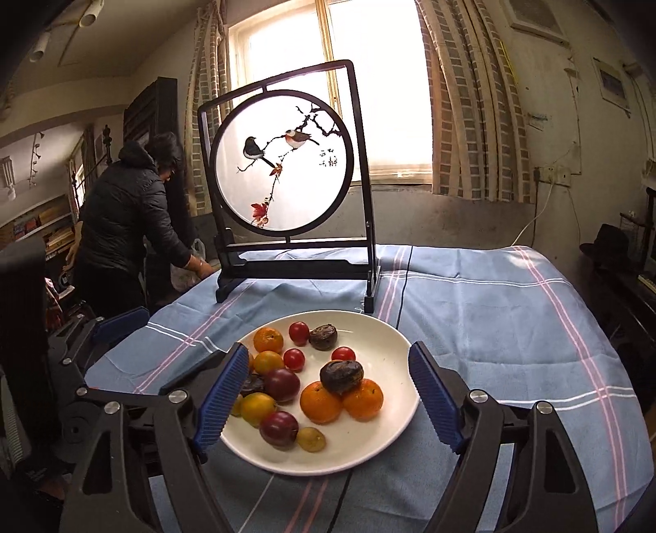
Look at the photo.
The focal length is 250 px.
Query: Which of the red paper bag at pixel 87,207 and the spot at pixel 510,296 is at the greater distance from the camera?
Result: can't see any red paper bag
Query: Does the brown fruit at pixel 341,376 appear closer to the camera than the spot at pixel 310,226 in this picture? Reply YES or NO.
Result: YES
